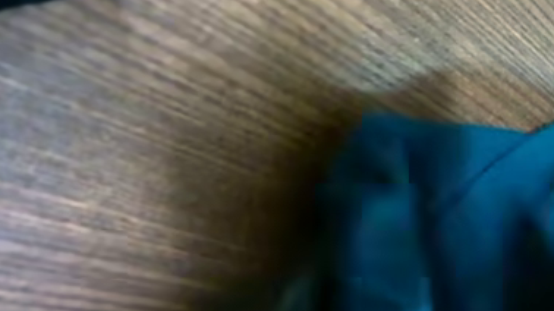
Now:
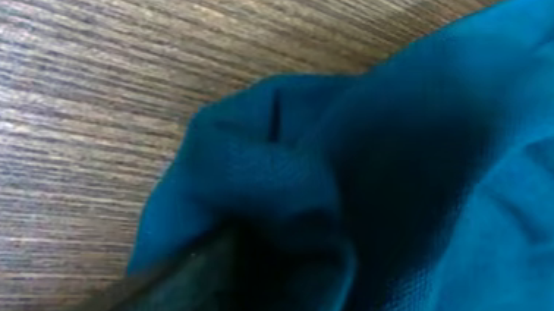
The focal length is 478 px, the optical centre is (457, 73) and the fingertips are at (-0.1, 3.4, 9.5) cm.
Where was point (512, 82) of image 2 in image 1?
out of view
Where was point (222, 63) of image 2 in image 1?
[450, 113]
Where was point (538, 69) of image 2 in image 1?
out of view
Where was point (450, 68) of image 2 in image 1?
out of view
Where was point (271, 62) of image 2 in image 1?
[480, 117]
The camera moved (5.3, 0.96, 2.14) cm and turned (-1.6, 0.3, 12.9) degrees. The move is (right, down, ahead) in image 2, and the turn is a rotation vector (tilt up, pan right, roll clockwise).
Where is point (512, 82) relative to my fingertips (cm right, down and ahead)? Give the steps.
Same point in image 1: out of view, so can't triangulate
Depth ≈ 14.9 cm
Right of the camera = (x − centre x) × depth / focal length = (512 − 457) × 14.9 / 478 = 1.7 cm
Down from the camera = (y − centre y) × depth / focal length = (82 − 73) × 14.9 / 478 = 0.3 cm
Offset = (right, down, depth) − fingertips = (1.7, 0.3, 14.9) − (-0.1, 3.4, 9.5) = (1.8, -3.1, 5.4) cm
Between the fingers? no
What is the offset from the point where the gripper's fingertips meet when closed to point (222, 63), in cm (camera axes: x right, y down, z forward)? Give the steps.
Same point in image 1: (450, 113)
Lens distortion: small
With the camera's turn undone = (450, 113) rotated by (1.6, -0.3, -12.9) degrees = (455, 101)
Shift in x = 455 − 222 = 233 px
Pixels from centre = 455 − 457 = -2 px
Depth = (focal length × move right − pixels from centre × move ahead) / shift = (478 × 5.3 − (-2) × 2.14) / 233 = (2533.4 − (-4.28)) / 233 = 2537.68 / 233 = 10.9 cm
Right of the camera = (x − centre x) × depth / focal length = (222 − 457) × 10.9 / 478 = -5.4 cm
Down from the camera = (y − centre y) × depth / focal length = (63 − 73) × 10.9 / 478 = -0.2 cm
Offset = (right, down, depth) − fingertips = (-5.4, -0.2, 10.9) − (-0.1, 3.4, 9.5) = (-5.3, -3.6, 1.4) cm
Between the fingers? no
